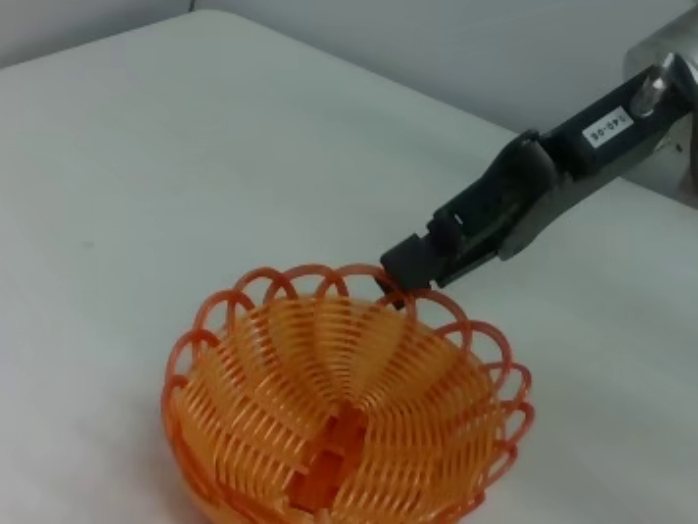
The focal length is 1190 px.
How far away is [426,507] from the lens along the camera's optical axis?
41.6 centimetres

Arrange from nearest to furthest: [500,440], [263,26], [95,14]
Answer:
[500,440]
[95,14]
[263,26]

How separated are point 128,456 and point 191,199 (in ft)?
0.721

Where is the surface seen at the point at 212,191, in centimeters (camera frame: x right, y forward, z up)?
(-7.3, 63.6, 3.8)

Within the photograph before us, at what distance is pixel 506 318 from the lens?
0.609 m

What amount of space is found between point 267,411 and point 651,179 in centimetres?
50.6

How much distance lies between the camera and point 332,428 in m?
0.454

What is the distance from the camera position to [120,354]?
0.478 m

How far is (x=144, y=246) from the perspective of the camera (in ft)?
1.842

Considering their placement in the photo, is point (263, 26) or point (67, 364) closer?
point (67, 364)

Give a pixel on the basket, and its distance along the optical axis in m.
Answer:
(199, 405), 0.429 m

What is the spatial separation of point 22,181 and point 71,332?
130mm

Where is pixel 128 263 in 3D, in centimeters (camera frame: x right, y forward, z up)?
(-10.1, 54.2, -0.1)

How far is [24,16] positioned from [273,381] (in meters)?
0.349

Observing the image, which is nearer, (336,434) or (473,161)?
(336,434)

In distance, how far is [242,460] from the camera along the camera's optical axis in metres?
0.426

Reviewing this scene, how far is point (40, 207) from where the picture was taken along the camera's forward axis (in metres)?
0.563

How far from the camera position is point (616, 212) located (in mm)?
790
